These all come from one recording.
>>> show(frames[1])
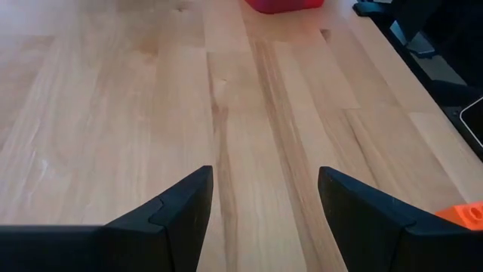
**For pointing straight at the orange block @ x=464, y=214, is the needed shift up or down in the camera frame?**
down

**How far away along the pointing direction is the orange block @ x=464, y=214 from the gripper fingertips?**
approximately 3.5 cm

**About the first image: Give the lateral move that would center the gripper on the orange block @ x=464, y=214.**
right: 13.4 cm

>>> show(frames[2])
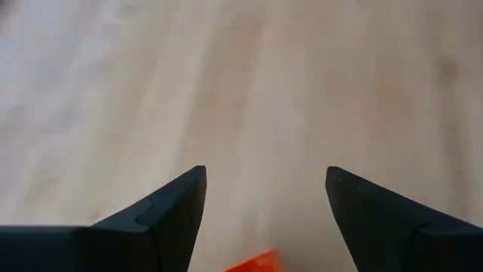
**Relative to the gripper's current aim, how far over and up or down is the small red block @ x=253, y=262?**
left: 0.4 cm / down: 6.8 cm

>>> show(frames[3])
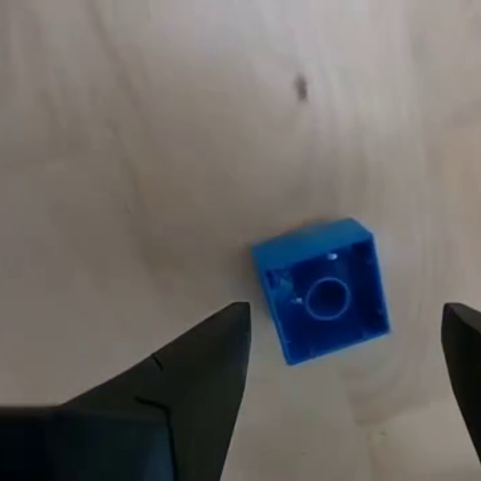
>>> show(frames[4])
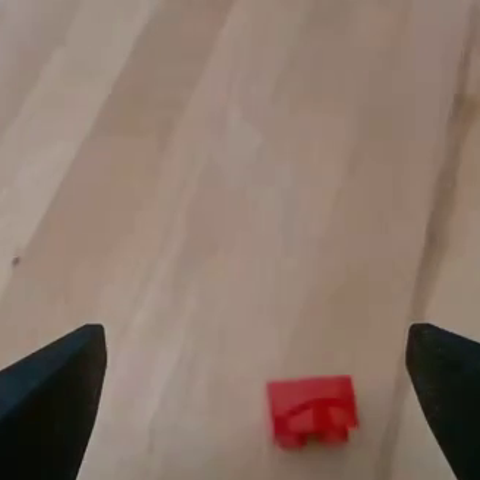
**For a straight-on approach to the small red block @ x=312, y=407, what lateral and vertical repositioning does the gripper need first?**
right: 3.2 cm / down: 6.4 cm

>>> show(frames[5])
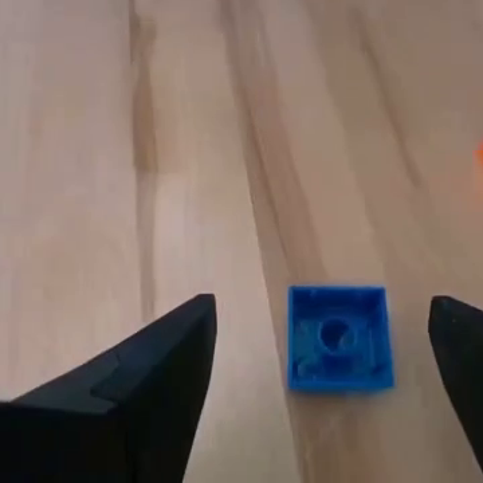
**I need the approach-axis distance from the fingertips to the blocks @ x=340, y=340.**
approximately 2.7 cm

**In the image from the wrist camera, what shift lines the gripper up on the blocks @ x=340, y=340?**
right: 0.9 cm / down: 2.2 cm

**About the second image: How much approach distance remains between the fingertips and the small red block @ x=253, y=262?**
approximately 2.0 cm

